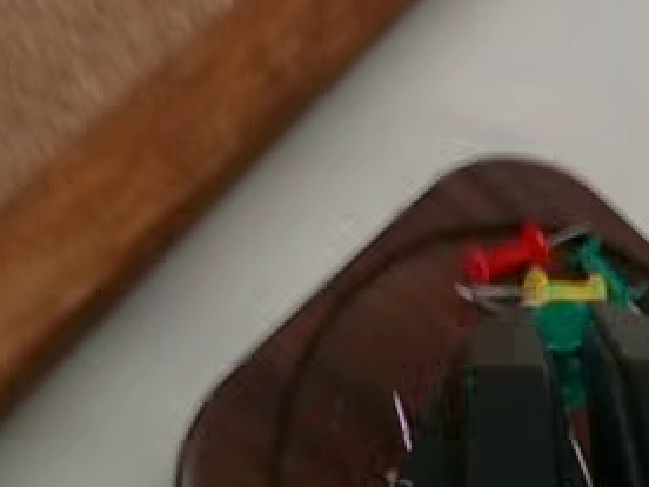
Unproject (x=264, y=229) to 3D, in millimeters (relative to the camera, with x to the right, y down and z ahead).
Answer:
(-9, -2, 159)

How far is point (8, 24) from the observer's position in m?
0.150

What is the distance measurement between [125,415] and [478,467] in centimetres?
8.6

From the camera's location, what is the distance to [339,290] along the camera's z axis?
0.471ft

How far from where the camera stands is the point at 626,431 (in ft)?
0.231

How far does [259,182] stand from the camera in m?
0.162

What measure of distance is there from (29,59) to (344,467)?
3.05 inches

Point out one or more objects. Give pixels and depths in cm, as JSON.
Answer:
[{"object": "tray", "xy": [278, 485], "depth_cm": 13.1}]

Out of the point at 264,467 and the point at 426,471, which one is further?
the point at 264,467

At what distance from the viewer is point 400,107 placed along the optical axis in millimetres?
173

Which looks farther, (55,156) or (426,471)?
(55,156)

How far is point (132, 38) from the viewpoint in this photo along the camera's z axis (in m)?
0.153

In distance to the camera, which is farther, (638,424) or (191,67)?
(191,67)

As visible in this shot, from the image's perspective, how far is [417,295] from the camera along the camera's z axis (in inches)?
5.73

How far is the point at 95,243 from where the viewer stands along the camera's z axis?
0.450ft

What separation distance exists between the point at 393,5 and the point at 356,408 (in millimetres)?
72

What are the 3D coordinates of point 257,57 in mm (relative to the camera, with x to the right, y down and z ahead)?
(-10, -30, 154)

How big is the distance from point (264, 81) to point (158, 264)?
34mm
